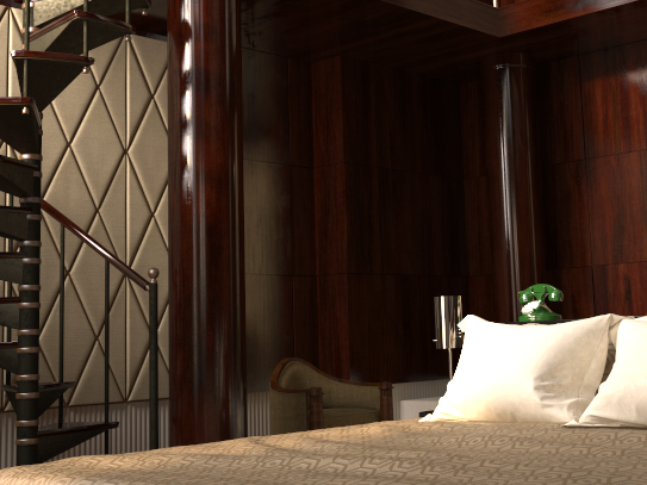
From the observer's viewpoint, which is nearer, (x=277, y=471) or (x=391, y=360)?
(x=277, y=471)

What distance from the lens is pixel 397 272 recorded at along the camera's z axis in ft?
19.8

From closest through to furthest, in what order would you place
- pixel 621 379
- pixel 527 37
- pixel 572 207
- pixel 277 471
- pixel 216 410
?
pixel 277 471, pixel 621 379, pixel 216 410, pixel 527 37, pixel 572 207

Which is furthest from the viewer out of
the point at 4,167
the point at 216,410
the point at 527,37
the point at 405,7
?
the point at 527,37

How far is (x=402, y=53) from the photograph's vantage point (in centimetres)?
585

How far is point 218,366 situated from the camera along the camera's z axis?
4.23m

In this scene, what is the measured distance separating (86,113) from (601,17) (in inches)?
102

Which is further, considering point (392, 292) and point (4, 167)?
point (392, 292)

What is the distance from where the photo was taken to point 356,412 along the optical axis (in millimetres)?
4970

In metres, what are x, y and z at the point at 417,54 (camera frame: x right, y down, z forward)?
(0.53, -1.06, 5.88)

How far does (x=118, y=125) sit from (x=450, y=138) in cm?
223

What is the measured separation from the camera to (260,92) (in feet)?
18.9

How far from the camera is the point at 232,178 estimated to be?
14.3 feet

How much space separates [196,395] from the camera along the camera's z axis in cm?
421

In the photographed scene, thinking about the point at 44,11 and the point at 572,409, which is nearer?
the point at 572,409

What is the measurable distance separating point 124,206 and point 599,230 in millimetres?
2585

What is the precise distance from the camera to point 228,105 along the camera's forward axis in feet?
14.3

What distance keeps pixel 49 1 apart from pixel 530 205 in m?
2.86

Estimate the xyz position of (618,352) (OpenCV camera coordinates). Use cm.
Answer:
(73, 27, 259)

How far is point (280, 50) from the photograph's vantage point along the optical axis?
577cm

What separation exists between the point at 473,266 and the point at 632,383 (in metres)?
4.00

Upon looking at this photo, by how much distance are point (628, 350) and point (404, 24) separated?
10.2 feet

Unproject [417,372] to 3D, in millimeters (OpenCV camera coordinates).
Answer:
(541, 742, 6076)
